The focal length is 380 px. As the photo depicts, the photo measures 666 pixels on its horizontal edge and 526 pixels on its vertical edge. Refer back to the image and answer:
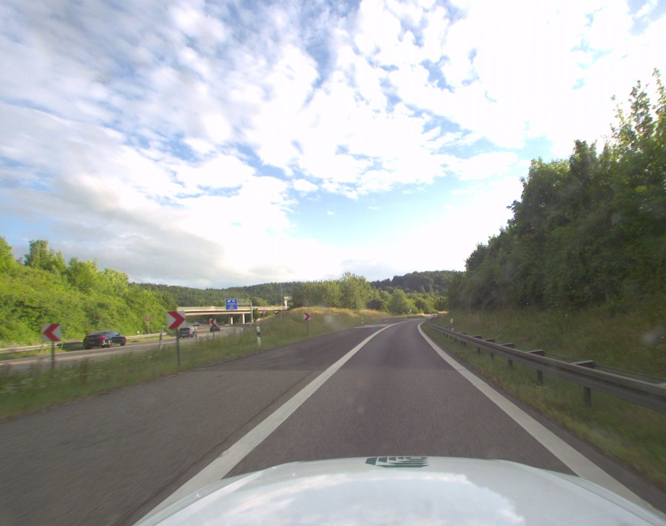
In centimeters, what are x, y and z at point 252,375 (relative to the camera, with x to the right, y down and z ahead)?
(-201, 288, 992)

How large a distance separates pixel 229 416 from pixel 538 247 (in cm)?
2086

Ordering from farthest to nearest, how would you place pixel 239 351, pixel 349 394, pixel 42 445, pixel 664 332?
pixel 239 351 > pixel 664 332 > pixel 349 394 > pixel 42 445

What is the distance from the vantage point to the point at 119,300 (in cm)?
7333

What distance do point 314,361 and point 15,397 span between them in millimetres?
7055

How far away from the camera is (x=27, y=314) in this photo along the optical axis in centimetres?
4129

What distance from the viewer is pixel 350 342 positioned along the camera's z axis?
67.4ft

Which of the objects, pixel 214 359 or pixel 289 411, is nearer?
pixel 289 411

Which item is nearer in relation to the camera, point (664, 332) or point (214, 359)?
point (664, 332)

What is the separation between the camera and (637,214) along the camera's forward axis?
14122 mm

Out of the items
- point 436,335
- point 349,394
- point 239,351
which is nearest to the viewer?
point 349,394

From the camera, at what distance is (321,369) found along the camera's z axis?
34.8 ft

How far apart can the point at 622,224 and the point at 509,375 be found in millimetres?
10304

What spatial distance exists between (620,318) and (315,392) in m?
10.2

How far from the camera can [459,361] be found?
1139 centimetres

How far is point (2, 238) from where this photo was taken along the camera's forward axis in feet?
187

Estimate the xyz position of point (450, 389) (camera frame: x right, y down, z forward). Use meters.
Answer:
(2.38, 2.48, 7.05)

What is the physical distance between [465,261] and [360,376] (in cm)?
5603

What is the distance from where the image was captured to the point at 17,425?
6064mm

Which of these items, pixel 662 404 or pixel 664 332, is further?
pixel 664 332

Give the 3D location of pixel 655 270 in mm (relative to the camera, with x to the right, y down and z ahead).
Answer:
(11566, 175, 11991)

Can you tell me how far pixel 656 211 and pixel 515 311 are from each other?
9.35 metres

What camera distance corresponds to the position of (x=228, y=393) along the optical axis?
774cm
